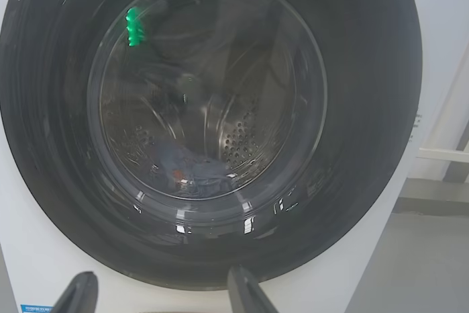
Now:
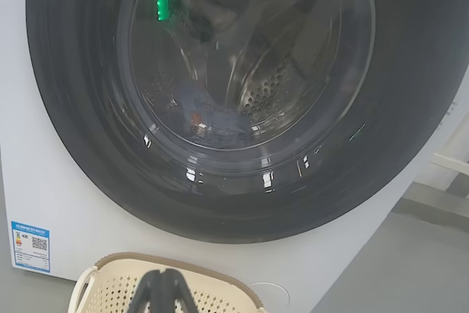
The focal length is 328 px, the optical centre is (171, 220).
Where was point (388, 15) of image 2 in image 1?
[328, 53]
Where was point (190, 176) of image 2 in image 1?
[180, 231]
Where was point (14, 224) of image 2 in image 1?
[23, 306]
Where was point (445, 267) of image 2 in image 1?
[463, 258]
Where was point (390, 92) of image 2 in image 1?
[349, 118]
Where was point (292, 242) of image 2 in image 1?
[296, 273]
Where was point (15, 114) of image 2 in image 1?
[8, 205]
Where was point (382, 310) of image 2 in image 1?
out of view
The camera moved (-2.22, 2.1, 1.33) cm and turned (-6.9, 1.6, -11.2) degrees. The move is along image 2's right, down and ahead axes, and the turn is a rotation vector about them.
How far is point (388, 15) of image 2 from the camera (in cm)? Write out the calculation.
Same point in image 1: (328, 53)
Lens distortion: too large to triangulate
Depth by eye ≈ 32.5 cm
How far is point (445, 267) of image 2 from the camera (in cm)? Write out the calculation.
Same point in image 1: (463, 258)
Lens distortion: too large to triangulate
Depth by eye ≈ 103.9 cm
